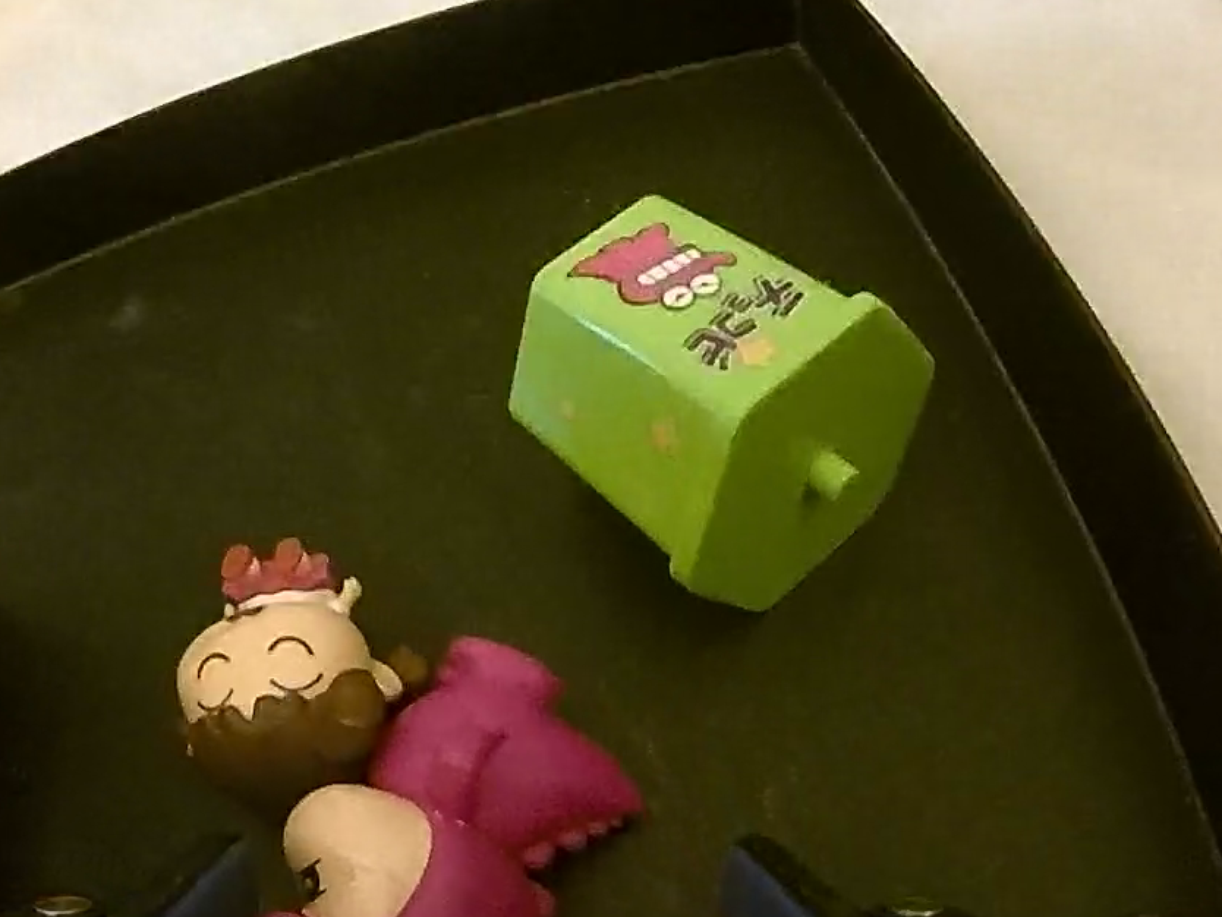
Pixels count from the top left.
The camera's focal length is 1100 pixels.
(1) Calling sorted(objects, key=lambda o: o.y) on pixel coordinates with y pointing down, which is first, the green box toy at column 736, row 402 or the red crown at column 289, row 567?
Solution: the green box toy
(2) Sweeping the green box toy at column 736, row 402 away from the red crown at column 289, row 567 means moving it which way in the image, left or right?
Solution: right
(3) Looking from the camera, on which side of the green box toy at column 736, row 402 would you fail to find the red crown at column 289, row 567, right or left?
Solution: right
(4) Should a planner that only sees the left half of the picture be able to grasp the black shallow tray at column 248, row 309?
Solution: yes
